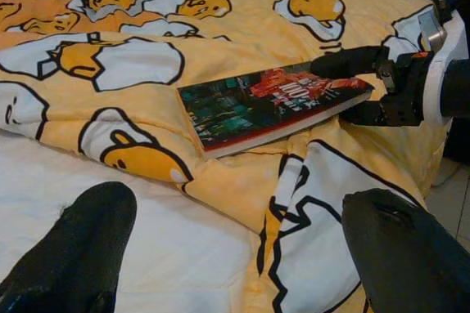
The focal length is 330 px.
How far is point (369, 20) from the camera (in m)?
0.60
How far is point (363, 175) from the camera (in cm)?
33.4
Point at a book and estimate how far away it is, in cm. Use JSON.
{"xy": [241, 113], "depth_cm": 37.9}
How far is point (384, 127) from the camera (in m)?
0.41
